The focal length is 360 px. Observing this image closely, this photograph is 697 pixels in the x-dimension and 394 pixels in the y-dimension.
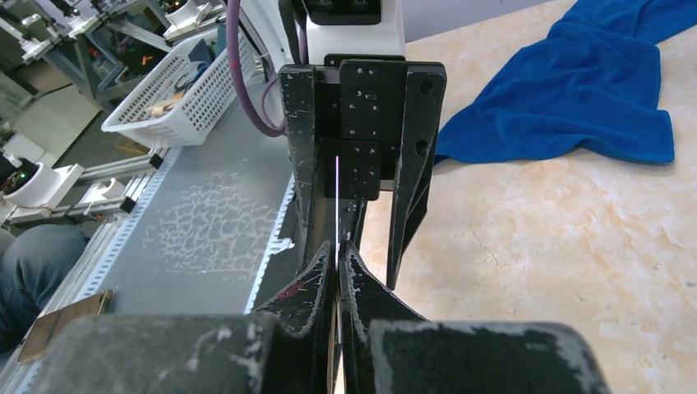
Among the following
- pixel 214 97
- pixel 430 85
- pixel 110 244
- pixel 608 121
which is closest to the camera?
pixel 430 85

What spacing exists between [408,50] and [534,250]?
47.0 centimetres

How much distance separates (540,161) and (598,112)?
0.295ft

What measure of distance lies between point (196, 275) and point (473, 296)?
0.40 metres

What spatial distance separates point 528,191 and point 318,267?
36.1cm

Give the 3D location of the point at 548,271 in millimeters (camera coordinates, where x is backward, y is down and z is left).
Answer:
(-341, 70, -193)

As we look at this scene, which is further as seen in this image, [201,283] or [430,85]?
[201,283]

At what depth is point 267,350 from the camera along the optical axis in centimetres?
3.4

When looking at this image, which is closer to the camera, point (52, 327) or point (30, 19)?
point (52, 327)

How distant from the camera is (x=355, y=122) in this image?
220 millimetres

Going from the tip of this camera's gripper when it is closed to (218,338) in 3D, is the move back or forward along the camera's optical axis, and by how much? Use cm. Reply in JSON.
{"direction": "back", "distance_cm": 11.7}

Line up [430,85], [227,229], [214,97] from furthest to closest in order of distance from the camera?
[214,97] → [227,229] → [430,85]

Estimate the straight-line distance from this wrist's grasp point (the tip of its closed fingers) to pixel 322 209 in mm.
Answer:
79

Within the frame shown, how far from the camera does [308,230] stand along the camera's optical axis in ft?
0.66

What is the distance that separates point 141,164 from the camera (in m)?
0.80

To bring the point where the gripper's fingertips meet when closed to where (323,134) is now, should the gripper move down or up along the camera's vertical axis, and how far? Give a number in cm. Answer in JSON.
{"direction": "up", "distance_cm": 6.2}

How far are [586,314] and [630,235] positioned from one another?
90mm

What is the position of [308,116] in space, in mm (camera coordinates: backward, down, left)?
(-204, -48, 23)

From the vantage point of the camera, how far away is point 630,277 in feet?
1.02

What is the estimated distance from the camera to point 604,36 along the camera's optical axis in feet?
1.50

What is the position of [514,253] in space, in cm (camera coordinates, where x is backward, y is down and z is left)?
(-36.5, 5.6, -17.1)

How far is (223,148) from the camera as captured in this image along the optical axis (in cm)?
72.6

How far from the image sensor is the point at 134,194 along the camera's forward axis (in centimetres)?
76.9

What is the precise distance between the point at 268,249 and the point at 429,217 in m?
0.23

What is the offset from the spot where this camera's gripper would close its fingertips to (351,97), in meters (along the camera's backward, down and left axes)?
(-0.061, -0.081, -0.005)

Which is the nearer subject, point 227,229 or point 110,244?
point 227,229

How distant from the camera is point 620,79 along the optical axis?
0.43 metres
